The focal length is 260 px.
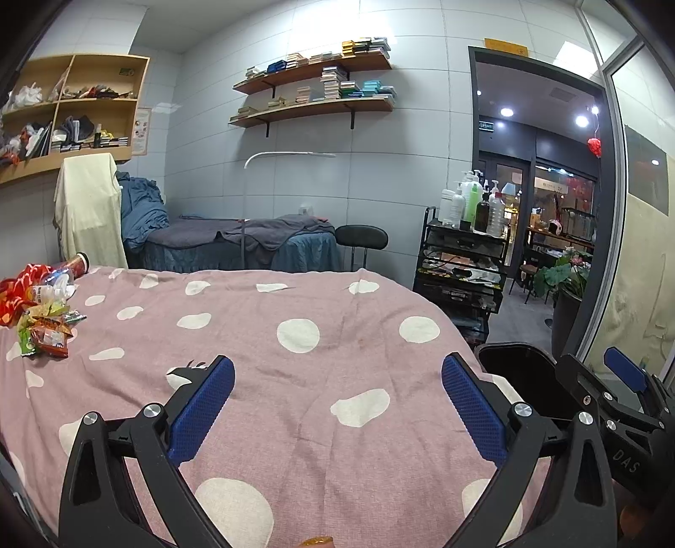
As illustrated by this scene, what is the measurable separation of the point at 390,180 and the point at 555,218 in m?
3.800

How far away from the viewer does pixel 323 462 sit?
167 millimetres

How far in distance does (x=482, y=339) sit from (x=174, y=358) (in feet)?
3.043

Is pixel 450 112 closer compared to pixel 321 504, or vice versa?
pixel 321 504

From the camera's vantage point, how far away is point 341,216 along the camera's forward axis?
1.595 metres

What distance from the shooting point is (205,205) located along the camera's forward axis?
2108 mm

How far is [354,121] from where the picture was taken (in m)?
1.376

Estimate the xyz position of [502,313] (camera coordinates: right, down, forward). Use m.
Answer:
(1.798, 0.337, 2.427)

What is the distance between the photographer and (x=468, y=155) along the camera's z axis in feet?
3.829

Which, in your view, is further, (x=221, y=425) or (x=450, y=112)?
(x=450, y=112)

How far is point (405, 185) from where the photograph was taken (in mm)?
1377

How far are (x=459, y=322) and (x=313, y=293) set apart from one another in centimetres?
63.7

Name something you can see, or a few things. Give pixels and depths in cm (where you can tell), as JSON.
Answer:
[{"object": "spotted blanket", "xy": [321, 337], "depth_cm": 40.1}, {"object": "wall tiles", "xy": [392, 177], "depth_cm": 139.2}, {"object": "wrappers", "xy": [42, 333]}]

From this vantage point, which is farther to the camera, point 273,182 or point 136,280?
point 273,182

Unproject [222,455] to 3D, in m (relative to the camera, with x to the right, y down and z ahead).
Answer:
(-0.096, 0.143, 0.164)

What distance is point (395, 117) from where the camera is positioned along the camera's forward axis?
1269 mm

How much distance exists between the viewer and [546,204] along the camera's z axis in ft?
10.402

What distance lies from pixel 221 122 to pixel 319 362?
7.629 ft
